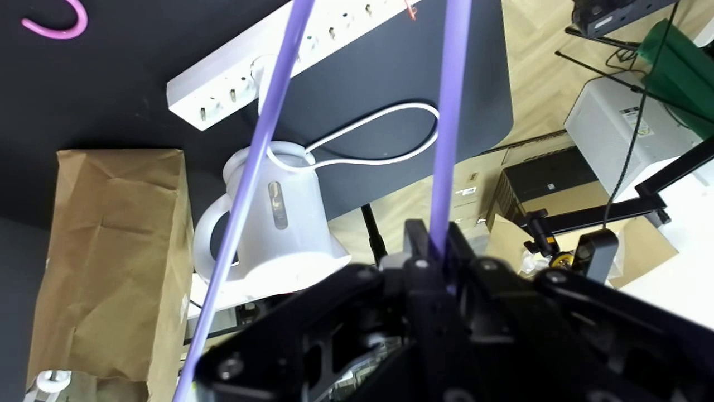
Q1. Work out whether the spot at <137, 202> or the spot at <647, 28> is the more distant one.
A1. The spot at <647, 28> sits farther back.

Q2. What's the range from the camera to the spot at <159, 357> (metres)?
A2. That's 0.414 m.

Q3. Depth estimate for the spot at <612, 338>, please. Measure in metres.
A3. That's 0.107 m.

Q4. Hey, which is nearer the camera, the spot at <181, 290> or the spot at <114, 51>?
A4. The spot at <114, 51> is in front.

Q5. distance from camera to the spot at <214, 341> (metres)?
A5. 1.559 m from the camera.

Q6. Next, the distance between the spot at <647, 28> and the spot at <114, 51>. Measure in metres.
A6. My estimate is 1.952 m.

